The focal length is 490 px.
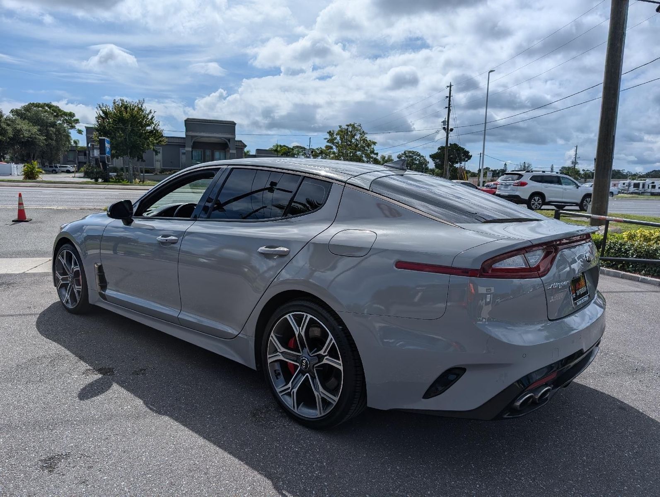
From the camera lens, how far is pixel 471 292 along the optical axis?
231 cm

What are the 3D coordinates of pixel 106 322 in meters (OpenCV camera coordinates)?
(-2.21, 0.73, 4.87)

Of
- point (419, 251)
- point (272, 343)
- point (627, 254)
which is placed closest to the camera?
point (419, 251)

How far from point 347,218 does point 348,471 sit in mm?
1376

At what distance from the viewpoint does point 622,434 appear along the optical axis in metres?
2.99

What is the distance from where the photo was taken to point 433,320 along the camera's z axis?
94.0 inches

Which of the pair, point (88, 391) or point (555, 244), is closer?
point (555, 244)

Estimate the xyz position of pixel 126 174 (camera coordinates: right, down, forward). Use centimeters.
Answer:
(-2301, -833, 5581)

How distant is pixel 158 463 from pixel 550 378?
2080mm

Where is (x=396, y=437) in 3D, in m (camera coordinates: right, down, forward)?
(0.40, 1.12, 2.92)

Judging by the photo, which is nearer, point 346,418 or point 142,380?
point 346,418

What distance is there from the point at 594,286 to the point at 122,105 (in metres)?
53.2

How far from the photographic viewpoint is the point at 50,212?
14.4 meters

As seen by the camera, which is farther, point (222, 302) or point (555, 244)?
point (222, 302)

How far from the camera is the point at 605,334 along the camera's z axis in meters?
4.83

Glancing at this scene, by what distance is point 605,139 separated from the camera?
34.1 ft

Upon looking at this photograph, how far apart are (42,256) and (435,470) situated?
7.72 meters

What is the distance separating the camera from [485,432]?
9.83ft

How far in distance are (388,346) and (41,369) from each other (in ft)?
9.15

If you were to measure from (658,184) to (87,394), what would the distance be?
8496 cm

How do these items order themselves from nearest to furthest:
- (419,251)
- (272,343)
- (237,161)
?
(419,251) → (272,343) → (237,161)

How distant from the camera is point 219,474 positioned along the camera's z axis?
2.52 m

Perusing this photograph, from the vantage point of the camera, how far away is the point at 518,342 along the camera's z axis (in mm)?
2332
